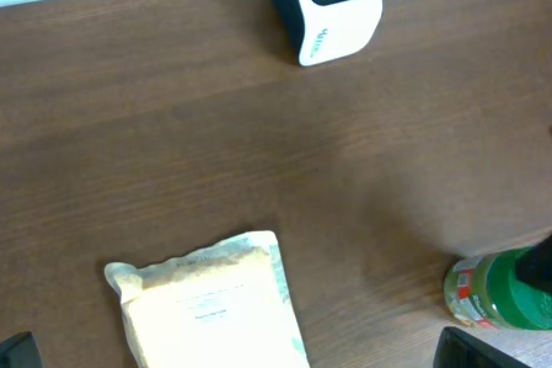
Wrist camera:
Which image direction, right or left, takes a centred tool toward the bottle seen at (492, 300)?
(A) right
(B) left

(A)

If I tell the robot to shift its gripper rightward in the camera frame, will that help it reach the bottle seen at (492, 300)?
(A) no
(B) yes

(B)

